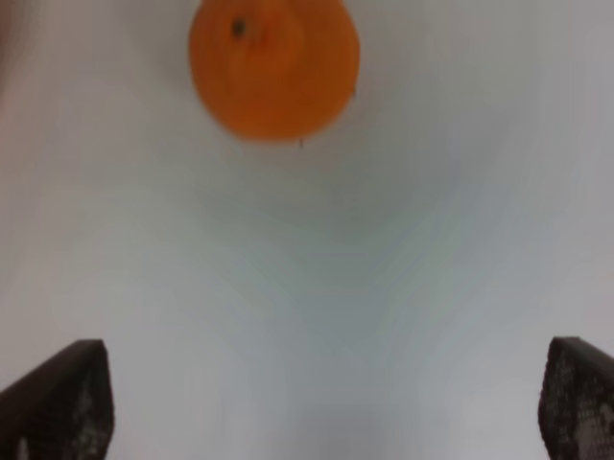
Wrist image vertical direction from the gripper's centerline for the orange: Up.
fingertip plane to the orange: 0.168 m.
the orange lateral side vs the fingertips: Left.
